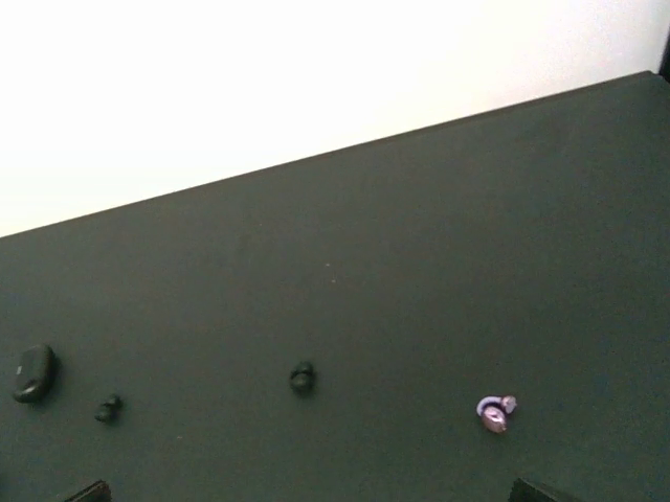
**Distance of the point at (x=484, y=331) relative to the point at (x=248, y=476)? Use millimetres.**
Best guess: 221 mm.

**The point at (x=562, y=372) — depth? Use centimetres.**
The point at (x=562, y=372) sits about 34.5 cm away.

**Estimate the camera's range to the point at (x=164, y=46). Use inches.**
20.2 in.

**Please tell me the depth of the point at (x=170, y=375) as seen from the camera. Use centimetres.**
Roughly 42.5 cm.

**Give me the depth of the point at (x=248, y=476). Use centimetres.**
The point at (x=248, y=476) sits about 34.3 cm away.

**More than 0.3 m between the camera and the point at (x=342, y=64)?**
Yep.

